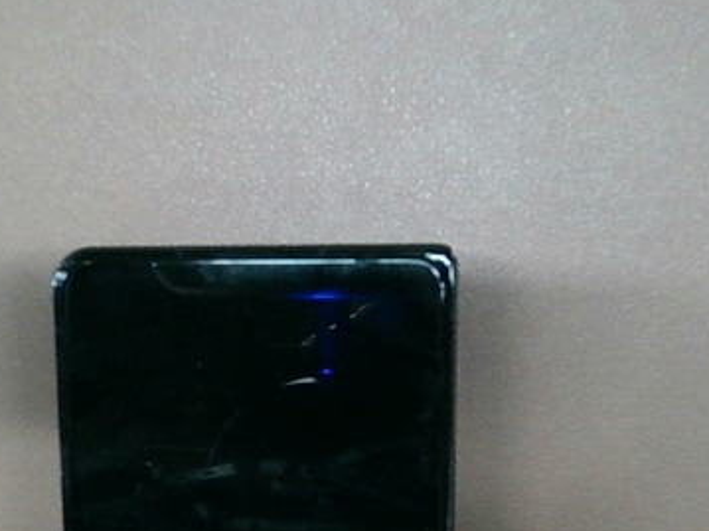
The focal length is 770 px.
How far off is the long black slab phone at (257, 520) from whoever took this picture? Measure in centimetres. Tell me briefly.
Roughly 13.0 centimetres from the viewpoint.

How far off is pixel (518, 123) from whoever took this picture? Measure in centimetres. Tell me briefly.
Roughly 14.0 centimetres from the viewpoint.

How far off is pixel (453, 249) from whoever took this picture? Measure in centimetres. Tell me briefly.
Roughly 14.1 centimetres from the viewpoint.

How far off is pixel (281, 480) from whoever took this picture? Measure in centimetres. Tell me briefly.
Roughly 13.0 centimetres from the viewpoint.

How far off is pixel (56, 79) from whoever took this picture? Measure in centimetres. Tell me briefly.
Roughly 13.8 centimetres from the viewpoint.

